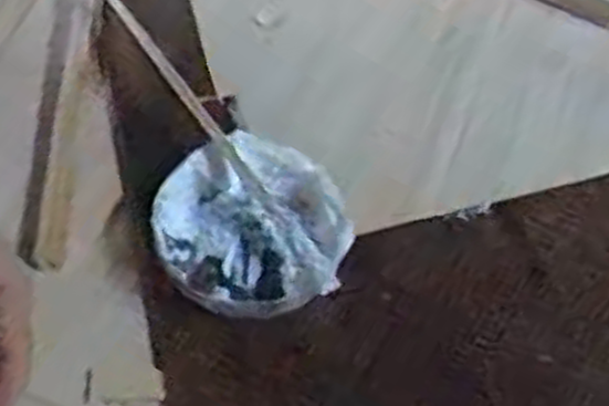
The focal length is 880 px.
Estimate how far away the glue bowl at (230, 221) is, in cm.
40.3
